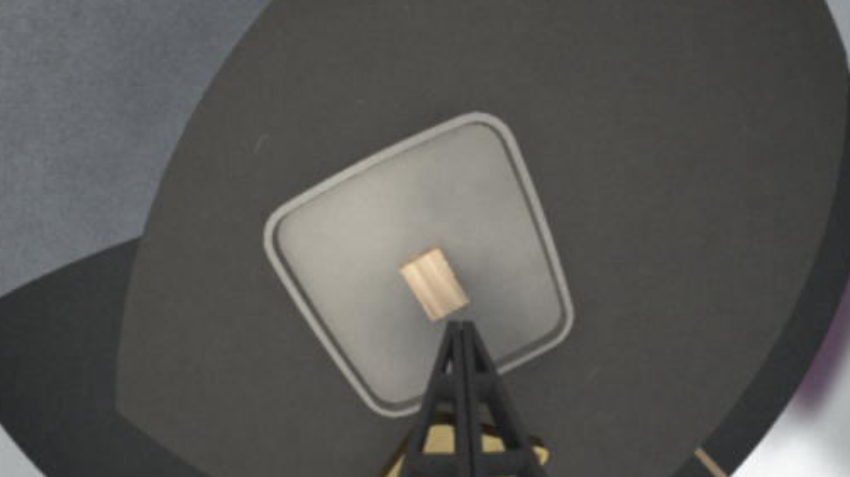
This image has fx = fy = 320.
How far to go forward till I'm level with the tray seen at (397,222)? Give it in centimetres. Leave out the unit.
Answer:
11.5
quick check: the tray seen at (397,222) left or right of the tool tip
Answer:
left
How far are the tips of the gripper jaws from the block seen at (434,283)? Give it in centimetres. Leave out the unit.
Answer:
10.1
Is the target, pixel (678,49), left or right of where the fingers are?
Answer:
right
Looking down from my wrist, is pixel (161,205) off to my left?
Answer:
Yes.
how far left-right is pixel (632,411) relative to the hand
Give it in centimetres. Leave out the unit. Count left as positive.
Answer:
-23.2
